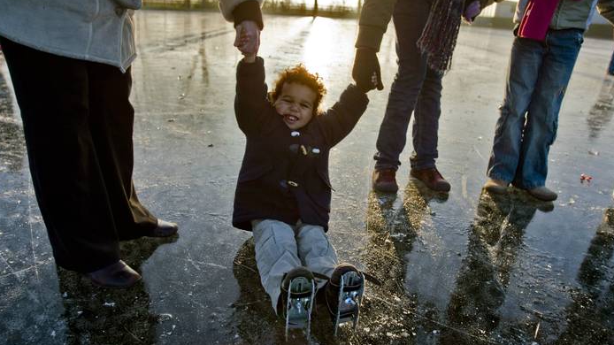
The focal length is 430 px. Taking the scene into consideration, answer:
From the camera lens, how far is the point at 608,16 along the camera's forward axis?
9.62 feet

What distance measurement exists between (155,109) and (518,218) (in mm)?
3446

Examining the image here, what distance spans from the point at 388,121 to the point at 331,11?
115 ft

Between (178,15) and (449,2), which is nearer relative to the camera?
(449,2)

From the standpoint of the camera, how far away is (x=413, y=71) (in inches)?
110

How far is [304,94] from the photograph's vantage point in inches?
79.9

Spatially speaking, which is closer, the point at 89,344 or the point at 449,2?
the point at 89,344

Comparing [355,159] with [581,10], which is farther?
[355,159]

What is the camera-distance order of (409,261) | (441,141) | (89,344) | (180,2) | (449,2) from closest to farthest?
(89,344)
(409,261)
(449,2)
(441,141)
(180,2)

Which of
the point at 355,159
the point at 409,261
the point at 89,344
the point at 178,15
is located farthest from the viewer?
the point at 178,15

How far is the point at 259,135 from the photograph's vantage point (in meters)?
2.01

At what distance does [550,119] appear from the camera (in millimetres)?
2919

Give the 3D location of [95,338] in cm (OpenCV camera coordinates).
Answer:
(-72, 56, 146)

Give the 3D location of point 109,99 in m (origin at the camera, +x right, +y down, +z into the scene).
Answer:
(-0.80, -0.29, 1.73)

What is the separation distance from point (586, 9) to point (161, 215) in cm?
282

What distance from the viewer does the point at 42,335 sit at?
1449 millimetres

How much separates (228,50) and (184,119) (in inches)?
222

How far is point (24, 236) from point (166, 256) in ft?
2.27

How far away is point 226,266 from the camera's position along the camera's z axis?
1.92 meters

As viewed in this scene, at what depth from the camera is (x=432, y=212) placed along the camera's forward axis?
261 cm

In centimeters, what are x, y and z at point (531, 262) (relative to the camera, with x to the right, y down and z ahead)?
(112, 45, 215)

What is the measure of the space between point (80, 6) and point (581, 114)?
599cm

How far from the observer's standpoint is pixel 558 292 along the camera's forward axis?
192 centimetres
